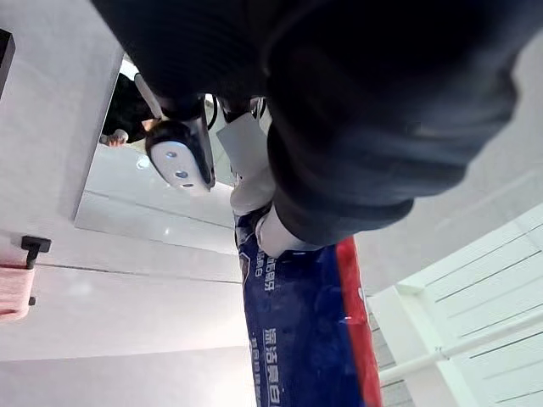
Can you see whether the surface at [292, 346] or the surface at [95, 64] is farther from the camera?
=> The surface at [95, 64], by depth.
how far is the surface at [292, 346] from the surface at [203, 106] in real life
Roughly is fine.
=> Somewhere around 9 cm.
If I'm looking through this camera, how far away is the surface at [81, 102]? Roughly is fine.
=> Depth: 41 cm.
Depth to the surface at [203, 106], please. Roughly is fine.
=> Approximately 10 cm.
What is the depth value of the surface at [82, 319]? Roughly is fine.
=> I'd say 93 cm.
In terms of distance to the camera, which is greater: the surface at [336, 322] or the surface at [65, 320]?
=> The surface at [65, 320] is the more distant one.
Calculate the distance from the surface at [95, 64] to the surface at [336, 322]. Roughly is fine.
=> ~49 cm
